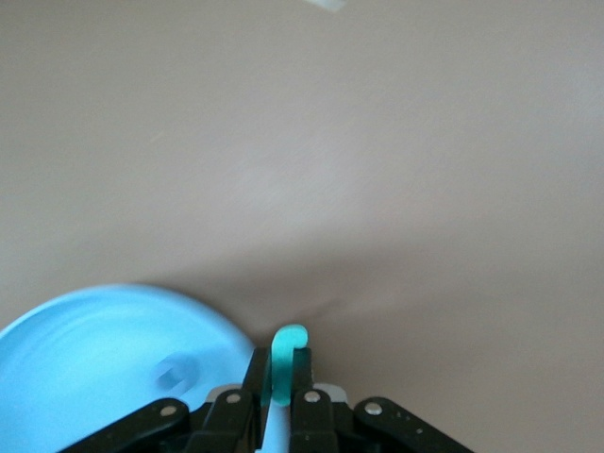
How far are the surface at 302,361 and the surface at 153,261 from each other? In cm, please. Number only. 13.8
Is it the case that the surface at 309,365 is closer to the camera than the surface at 260,333? (yes/no) Yes
Does the camera see the surface at 446,69 from a shorter distance than the surface at 302,361? (yes/no) No
Please give distance of the surface at 260,333 from the surface at 446,69. In cm, please. Number only. 21.5
how about the surface at 555,165, is it farther than 40 cm from the camera
(yes/no) No
